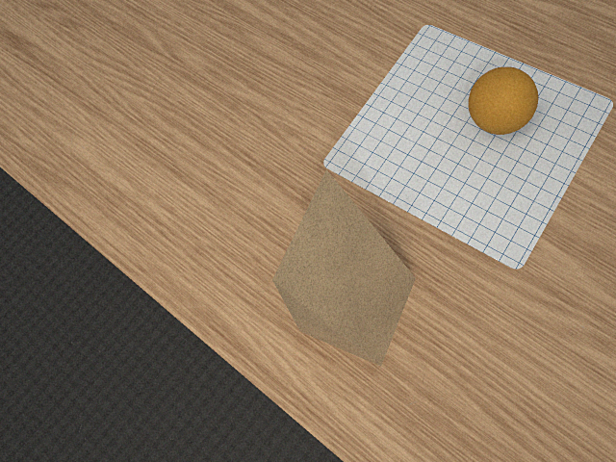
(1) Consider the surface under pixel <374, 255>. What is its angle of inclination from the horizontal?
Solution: about 63°
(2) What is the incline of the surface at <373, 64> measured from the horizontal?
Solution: about 0°
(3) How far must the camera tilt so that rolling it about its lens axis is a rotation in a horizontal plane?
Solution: about 24°
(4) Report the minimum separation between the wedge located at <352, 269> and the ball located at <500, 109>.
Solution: about 187 mm
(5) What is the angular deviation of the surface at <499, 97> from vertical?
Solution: about 55°
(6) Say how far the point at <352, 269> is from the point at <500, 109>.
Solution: about 252 mm
